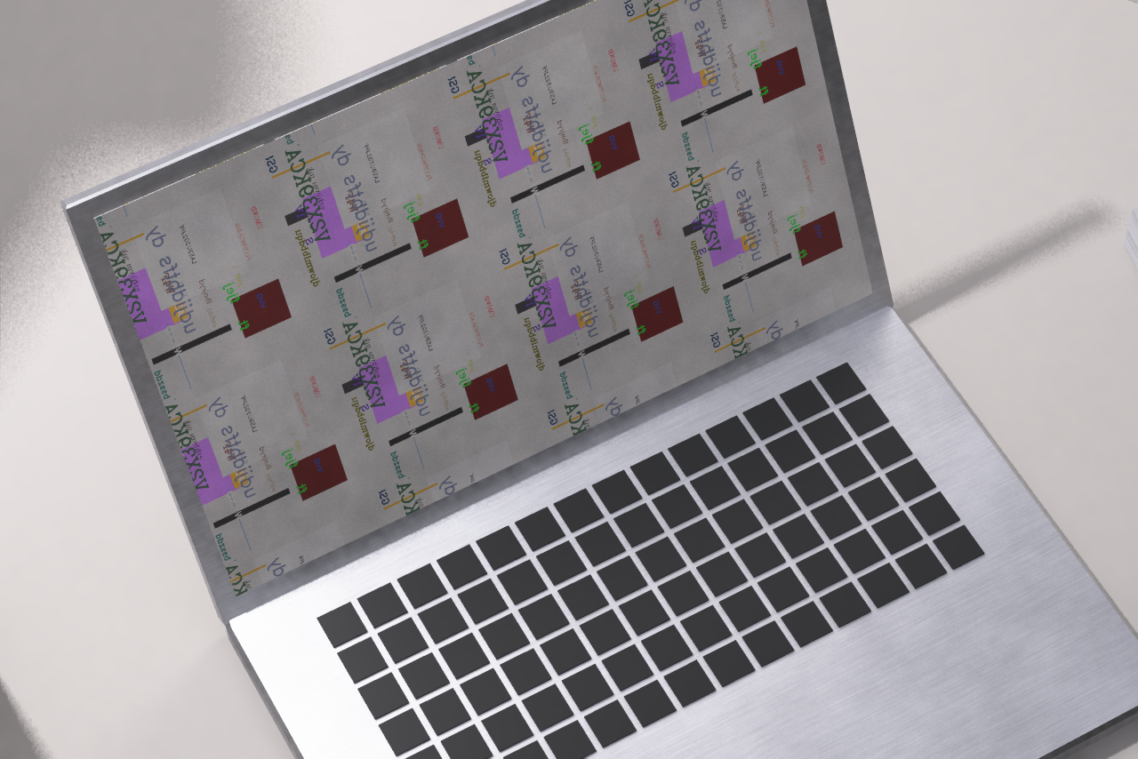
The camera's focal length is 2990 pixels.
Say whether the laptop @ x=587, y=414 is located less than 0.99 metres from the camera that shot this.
no

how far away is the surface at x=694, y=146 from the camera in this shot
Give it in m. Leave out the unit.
1.27

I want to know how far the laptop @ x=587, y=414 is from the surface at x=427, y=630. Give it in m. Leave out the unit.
0.12

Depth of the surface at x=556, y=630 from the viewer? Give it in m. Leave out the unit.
1.26

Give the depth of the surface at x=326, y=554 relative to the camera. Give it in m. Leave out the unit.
1.27

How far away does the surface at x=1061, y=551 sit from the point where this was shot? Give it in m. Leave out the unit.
1.28

